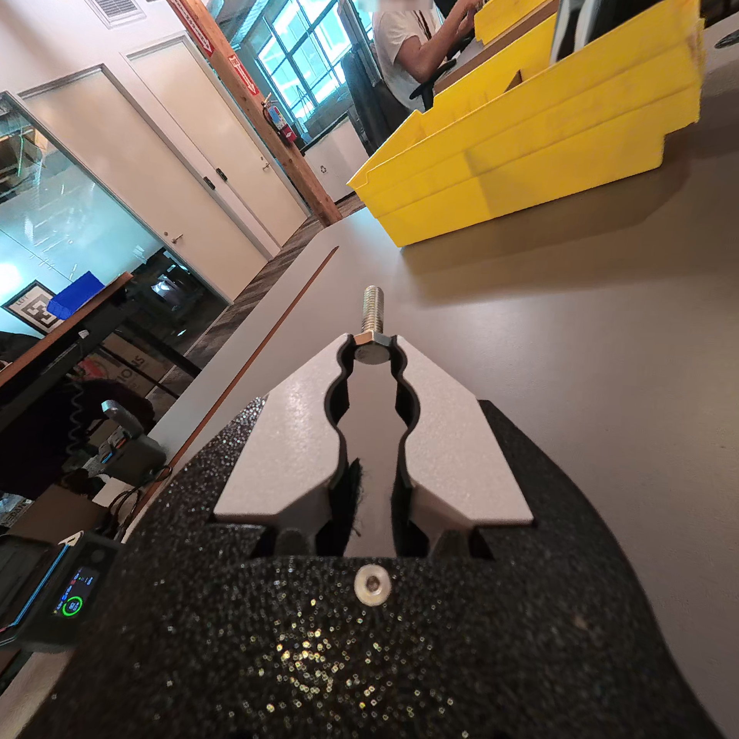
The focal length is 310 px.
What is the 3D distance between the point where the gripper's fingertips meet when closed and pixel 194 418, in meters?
0.39

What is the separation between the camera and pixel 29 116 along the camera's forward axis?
2659 mm

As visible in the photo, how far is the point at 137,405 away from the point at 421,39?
240.7cm

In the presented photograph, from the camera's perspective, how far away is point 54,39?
282.8 centimetres

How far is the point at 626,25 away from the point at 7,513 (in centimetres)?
383.9

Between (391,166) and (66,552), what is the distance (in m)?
0.47

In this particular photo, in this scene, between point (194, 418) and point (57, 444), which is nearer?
point (194, 418)

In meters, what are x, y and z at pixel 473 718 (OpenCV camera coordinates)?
(0.013, 0.043, 0.038)

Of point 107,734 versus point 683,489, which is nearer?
point 107,734

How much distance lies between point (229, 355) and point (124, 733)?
0.55m

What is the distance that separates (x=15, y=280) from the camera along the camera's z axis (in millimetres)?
2633

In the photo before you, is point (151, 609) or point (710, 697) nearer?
point (151, 609)

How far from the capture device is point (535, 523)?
0.206 ft

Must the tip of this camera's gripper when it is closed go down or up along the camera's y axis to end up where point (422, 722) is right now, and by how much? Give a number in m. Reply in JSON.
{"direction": "down", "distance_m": 0.058}

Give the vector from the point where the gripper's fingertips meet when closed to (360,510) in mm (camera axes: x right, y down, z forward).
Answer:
(-6, 103, 42)

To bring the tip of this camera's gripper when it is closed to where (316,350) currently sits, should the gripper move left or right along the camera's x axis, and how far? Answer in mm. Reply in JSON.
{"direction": "left", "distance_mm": 63}

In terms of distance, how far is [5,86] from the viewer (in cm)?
258.6

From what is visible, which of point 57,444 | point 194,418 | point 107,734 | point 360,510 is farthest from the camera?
point 57,444

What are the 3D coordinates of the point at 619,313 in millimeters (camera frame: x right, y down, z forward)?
(148, -33, 183)

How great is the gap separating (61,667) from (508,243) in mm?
525

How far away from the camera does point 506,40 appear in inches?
44.19

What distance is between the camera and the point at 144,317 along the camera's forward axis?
3.40 metres

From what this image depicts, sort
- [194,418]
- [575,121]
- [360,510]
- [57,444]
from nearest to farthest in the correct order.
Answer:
[360,510], [575,121], [194,418], [57,444]

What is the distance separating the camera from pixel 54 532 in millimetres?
366

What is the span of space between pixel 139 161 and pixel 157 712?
4680mm

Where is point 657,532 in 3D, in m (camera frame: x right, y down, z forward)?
(0.108, 0.061, 0.116)

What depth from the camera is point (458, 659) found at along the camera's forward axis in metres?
0.04
